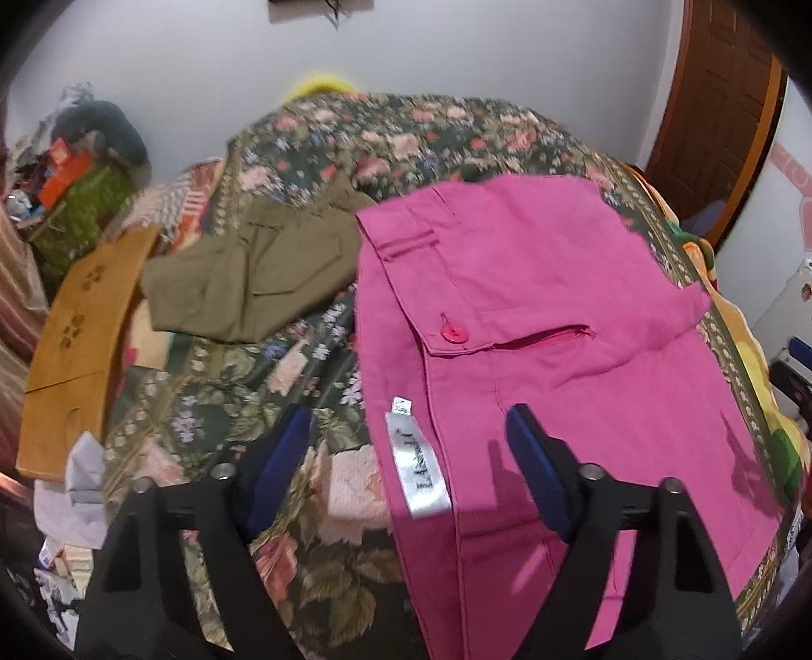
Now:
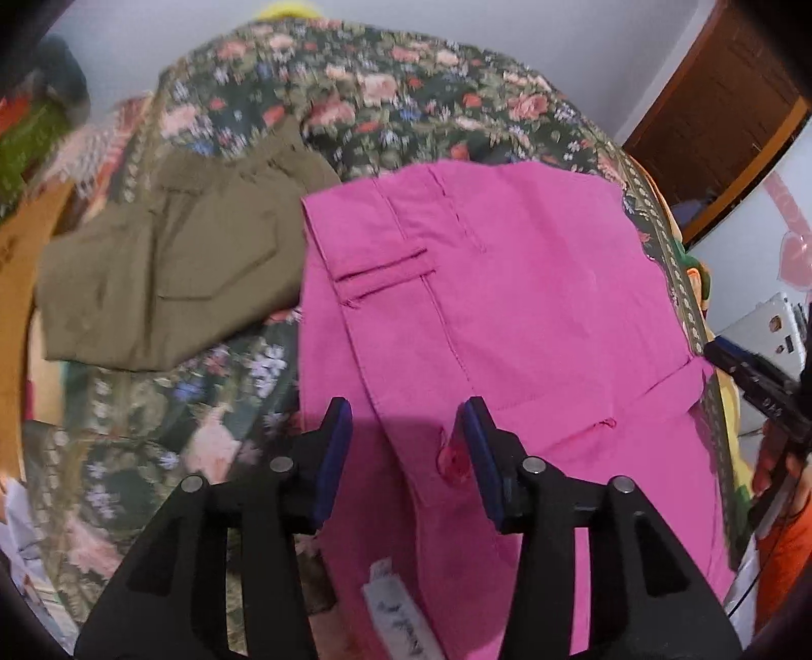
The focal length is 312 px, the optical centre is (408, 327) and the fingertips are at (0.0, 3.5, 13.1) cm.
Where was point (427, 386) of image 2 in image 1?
[434, 296]
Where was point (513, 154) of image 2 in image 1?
[501, 174]
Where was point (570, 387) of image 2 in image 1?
[547, 304]
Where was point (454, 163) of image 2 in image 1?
[451, 183]
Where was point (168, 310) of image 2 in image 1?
[259, 302]
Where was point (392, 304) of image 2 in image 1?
[412, 259]
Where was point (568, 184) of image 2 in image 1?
[540, 183]
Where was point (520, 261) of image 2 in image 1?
[500, 234]
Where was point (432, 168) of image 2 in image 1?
[436, 188]
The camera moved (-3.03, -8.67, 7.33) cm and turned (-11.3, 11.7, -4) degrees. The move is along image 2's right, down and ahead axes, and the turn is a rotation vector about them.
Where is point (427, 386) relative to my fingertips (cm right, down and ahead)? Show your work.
Match in image 1: (434, 296)
Lens distortion: small
Without the rotation = (434, 296) rotated by (11.3, -11.7, 4) degrees = (374, 231)
Disparity in y = 231 - 386 = -155 px
Pixels from centre = 231 - 327 = -96 px
Depth = (focal length * move down - pixels from centre * move ahead) / disparity = (312 * (-8.67) - (-96) * 7.33) / (-155) = (-2705.04 - (-703.68)) / (-155) = -2001.36 / (-155) = 12.9 cm
Right of the camera = (x - centre x) * depth / focal length = (427 - 408) * 12.9 / 312 = 0.8 cm
Down from the camera = (y - centre y) * depth / focal length = (386 - 327) * 12.9 / 312 = 2.4 cm
Offset = (right, down, depth) - fingertips = (0.8, 2.4, 12.9) - (0.0, 3.5, 13.1) = (0.8, -1.1, -0.2) cm
Would the fingertips close on that exact spot? yes
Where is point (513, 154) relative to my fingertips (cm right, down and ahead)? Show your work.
Match in image 1: (501, 174)
Lens distortion: large, but it has little effect on this depth
Without the rotation = (501, 174) rotated by (11.3, -11.7, 4) degrees = (455, 103)
Disparity in x = 455 - 513 = -58 px
Pixels from centre = 455 - 408 = 47 px
Depth = (focal length * move right - pixels from centre * move ahead) / disparity = (312 * (-3.03) - 47 * 7.33) / (-58) = (-945.36 - 344.51) / (-58) = -1289.87 / (-58) = 22.2 cm
Right of the camera ≈ 8.8 cm
Down from the camera ≈ -14.4 cm
Offset = (right, down, depth) - fingertips = (8.8, -14.4, 22.2) - (0.0, 3.5, 13.1) = (8.8, -17.9, 9.1) cm
Would the fingertips close on that exact spot? no
